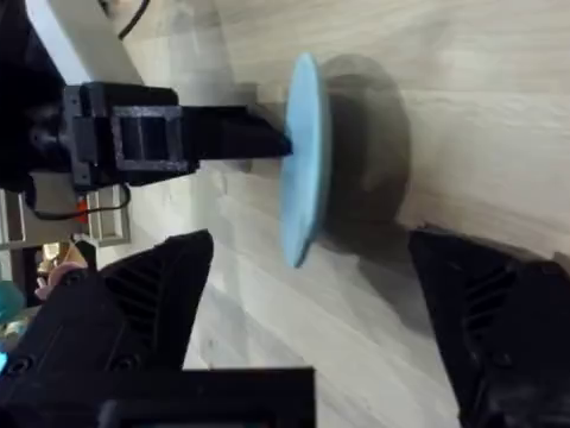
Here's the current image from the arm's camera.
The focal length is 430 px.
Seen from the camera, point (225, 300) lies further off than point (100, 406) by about 29.5 centimeters.
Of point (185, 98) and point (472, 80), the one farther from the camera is point (185, 98).
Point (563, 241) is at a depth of 15.6 centimeters.
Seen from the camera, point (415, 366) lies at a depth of 22.2 centimeters.
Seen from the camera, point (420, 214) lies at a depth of 20.8 centimeters.
